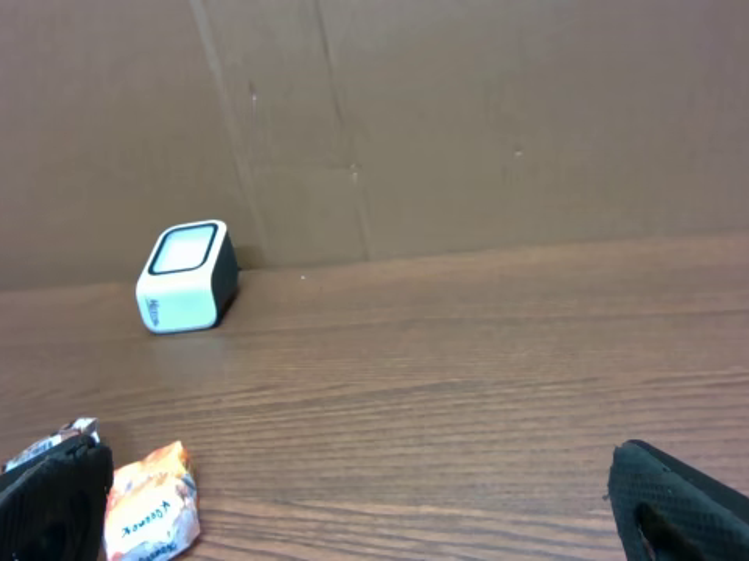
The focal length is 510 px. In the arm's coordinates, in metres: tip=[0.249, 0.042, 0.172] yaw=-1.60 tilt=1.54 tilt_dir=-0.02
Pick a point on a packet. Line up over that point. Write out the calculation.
Packet: at (150, 516)
Where the gripper would land: below the picture
Error right in the picture ≈ -0.160 m
Error up in the picture ≈ 0.132 m
Picture right, in the arm's axes = (cos(yaw), sin(yaw)) = (cos(-1.60), sin(-1.60)) = (-0.029, -1.000)
Picture up, in the arm's axes = (-sin(yaw), cos(yaw)) = (1.000, -0.029)
Move = error right * picture right + error up * picture up = -0.160 * (-0.029, -1.000) + 0.132 * (1.000, -0.029) = (0.137, 0.156) m
Goal = tip + move = (0.249, 0.042) + (0.137, 0.156) = (0.386, 0.198) m
Length of the move = sqrt(0.137^2 + 0.156^2) = 0.208 m
Lined up to begin with (within 0.02 m)? 0.208 >= 0.02, so no
